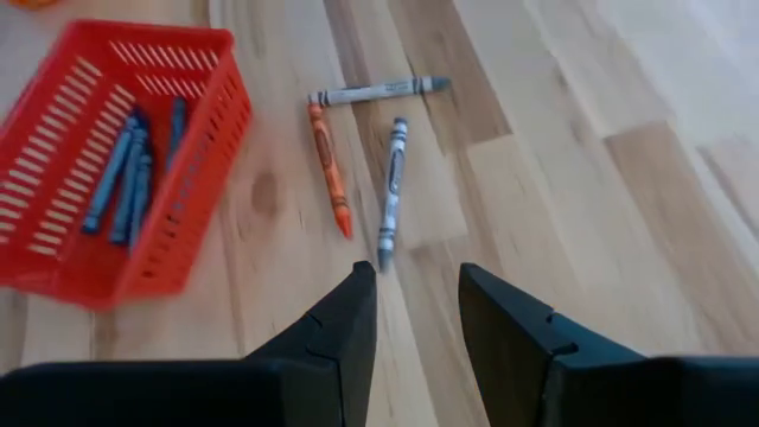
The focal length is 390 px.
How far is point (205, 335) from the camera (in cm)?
21.0
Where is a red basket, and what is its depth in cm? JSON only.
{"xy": [190, 225], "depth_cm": 21.0}
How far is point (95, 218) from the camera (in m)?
0.235
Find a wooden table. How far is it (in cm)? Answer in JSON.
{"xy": [569, 178], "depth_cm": 21.2}
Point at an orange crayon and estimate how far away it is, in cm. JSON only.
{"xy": [329, 169], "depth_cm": 22.7}
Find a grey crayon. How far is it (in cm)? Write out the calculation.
Location: (390, 189)
Opposite edges: (383, 272), (401, 119)
Span in the image = √((401 - 383)² + (272 - 119)²) = 154 px
Physical span ≈ 9.2 cm
Distance = focal length × physical span / span in the image = 390 × 9.2 / 154 = 23.3 cm
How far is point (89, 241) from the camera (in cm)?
23.7
